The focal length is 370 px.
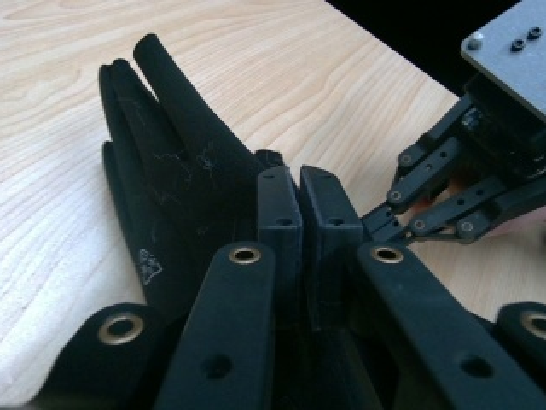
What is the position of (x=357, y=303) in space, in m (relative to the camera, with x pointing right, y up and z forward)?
(0.018, -0.021, 0.079)

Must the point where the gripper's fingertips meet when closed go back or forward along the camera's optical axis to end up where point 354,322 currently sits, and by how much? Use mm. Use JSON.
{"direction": "back", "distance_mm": 30}

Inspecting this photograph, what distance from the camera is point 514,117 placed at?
168mm

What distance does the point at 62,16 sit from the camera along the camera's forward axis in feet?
0.849

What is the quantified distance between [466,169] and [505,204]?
0.042 metres

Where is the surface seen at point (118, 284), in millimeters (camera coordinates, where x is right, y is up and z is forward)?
(-73, -37, 173)

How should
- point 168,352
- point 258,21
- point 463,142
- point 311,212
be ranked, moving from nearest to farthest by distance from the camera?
point 168,352, point 311,212, point 463,142, point 258,21

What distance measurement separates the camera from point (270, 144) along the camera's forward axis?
0.857 ft

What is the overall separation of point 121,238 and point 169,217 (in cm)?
3.4

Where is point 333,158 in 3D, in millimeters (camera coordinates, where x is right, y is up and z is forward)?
(45, 35, 278)

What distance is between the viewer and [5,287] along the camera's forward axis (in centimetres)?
15.6

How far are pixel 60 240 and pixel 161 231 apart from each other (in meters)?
0.050

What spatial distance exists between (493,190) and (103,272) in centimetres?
19.6

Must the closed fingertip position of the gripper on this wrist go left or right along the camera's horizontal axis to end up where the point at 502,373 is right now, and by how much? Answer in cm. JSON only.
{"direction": "right", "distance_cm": 2.1}

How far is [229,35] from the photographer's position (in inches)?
12.52

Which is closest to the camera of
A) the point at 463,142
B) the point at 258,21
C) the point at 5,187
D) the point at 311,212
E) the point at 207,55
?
the point at 311,212

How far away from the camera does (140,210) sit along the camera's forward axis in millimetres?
177

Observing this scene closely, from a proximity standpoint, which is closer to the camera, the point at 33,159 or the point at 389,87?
the point at 33,159

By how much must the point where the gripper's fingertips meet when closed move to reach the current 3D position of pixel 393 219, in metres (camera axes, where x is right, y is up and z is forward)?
(0.058, -0.006, 0.095)

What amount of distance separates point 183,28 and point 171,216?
0.656 feet

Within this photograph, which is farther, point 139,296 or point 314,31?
point 314,31

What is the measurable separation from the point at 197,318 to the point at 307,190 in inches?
2.09

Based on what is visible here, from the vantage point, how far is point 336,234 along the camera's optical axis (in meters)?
0.084

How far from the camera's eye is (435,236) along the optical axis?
0.644 feet

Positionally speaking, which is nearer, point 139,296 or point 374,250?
point 374,250

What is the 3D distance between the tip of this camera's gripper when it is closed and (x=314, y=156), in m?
0.165

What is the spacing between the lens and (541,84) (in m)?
0.145
